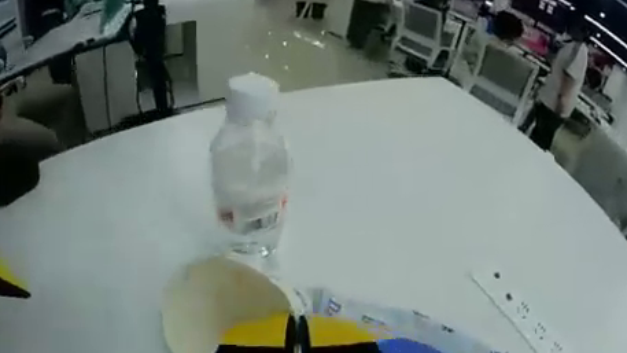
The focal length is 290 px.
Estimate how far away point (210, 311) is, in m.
0.128
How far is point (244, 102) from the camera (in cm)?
18.3
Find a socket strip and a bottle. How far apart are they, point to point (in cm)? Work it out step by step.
Socket strip: pixel (505, 295), depth: about 27.8 cm
Bottle: pixel (250, 151), depth: about 19.8 cm
Offset across the image: about 33.5 cm
Depth offset = 27.8 - 19.8 = 8.0 cm
Total distance = sqrt(offset across the image^2 + depth offset^2) = sqrt(33.5^2 + 8.0^2) = 34.4 cm
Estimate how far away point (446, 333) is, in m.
0.233
